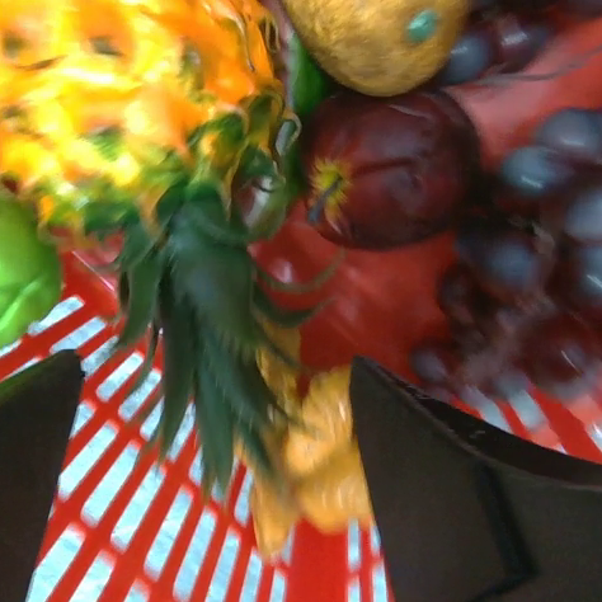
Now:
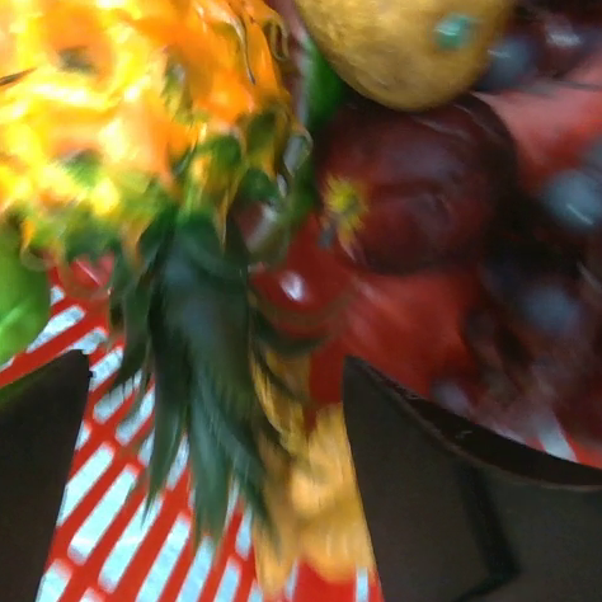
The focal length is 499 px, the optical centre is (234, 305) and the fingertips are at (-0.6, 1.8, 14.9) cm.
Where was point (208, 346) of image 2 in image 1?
[215, 310]
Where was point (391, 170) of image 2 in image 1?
[371, 148]
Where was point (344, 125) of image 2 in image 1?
[327, 111]
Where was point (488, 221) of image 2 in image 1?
[456, 193]
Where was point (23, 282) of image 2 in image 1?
[41, 257]
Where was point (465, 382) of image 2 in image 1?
[442, 352]
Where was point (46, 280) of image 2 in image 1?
[58, 260]
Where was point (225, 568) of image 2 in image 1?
[226, 535]
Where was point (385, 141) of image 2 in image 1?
[365, 122]
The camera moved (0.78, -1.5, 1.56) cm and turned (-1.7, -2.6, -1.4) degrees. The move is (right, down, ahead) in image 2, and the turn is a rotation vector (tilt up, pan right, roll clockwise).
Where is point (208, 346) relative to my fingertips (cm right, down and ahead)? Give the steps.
Same point in image 1: (215, 310)
Lens distortion: small
Without the rotation = (215, 310) rotated by (1.7, 2.6, 1.4) degrees = (238, 295)
Shift in y = 295 − 346 = -51 px
Pixels from centre = 295 − 305 = -10 px
Depth = (focal length × move down − pixels from centre × move ahead) / shift = (499 × (-1.5) − (-10) × 1.56) / (-51) = (-748.5 − (-15.6)) / (-51) = -732.9 / (-51) = 14.4 cm
Right of the camera = (x − centre x) × depth / focal length = (208 − 234) × 14.4 / 499 = -0.8 cm
Down from the camera = (y − centre y) × depth / focal length = (346 − 305) × 14.4 / 499 = 1.2 cm
From the fingertips = (right, down, depth) − fingertips = (-0.8, 1.2, 14.4) − (-0.6, 1.8, 14.9) = (-0.2, -0.6, -0.5) cm
Between the fingers? yes
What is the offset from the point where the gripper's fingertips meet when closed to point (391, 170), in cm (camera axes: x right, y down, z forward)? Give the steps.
Same point in image 1: (371, 148)
Lens distortion: small
Without the rotation = (371, 148) rotated by (1.7, 2.6, 1.4) degrees = (401, 133)
Shift in y = 133 − 170 = -37 px
Pixels from centre = 133 − 305 = -172 px
Depth = (focal length × move down − pixels from centre × move ahead) / shift = (499 × (-1.5) − (-172) × 1.56) / (-37) = (-748.5 − (-268.32)) / (-37) = -480.18 / (-37) = 13.0 cm
Right of the camera = (x − centre x) × depth / focal length = (391 − 234) × 13.0 / 499 = 4.1 cm
Down from the camera = (y − centre y) × depth / focal length = (170 − 305) × 13.0 / 499 = -3.5 cm
From the fingertips = (right, down, depth) − fingertips = (4.1, -3.5, 13.0) − (-0.6, 1.8, 14.9) = (4.7, -5.3, -1.9) cm
Between the fingers? no
